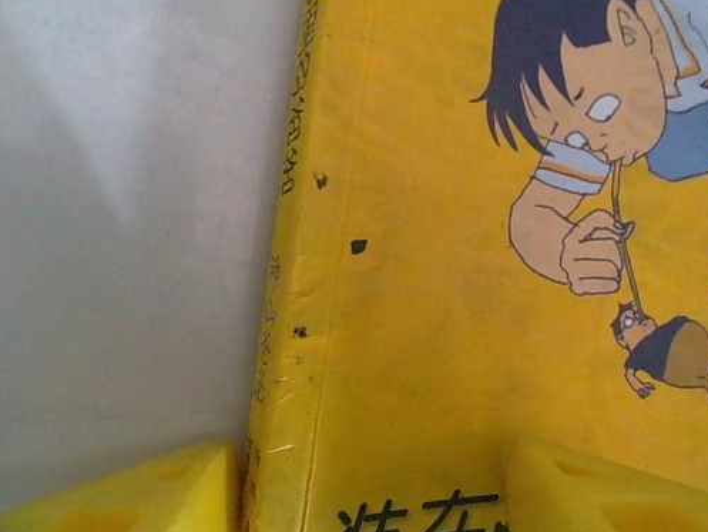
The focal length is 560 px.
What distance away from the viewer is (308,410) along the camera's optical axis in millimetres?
82

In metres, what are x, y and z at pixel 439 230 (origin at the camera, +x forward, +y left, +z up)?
(0.085, -0.013, 0.005)

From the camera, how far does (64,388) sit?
0.267ft

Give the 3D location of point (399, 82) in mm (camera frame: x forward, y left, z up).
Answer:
(83, -7, 27)

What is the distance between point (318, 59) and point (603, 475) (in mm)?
70

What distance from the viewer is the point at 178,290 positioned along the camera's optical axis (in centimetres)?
8.6

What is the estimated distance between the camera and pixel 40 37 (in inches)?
2.95

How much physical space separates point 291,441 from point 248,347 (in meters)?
0.02

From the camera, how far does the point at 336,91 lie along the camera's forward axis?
0.265 ft

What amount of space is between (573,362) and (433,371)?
2.5cm

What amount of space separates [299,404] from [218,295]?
22 millimetres

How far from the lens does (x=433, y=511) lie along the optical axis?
87 mm

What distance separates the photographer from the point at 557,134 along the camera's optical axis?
0.09 m

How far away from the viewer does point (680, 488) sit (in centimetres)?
7.1

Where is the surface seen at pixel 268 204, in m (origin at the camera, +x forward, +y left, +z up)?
(0.090, 0.014, 0.010)

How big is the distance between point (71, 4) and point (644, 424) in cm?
11.1

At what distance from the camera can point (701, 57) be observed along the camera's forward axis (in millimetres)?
96

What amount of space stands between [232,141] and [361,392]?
0.141ft
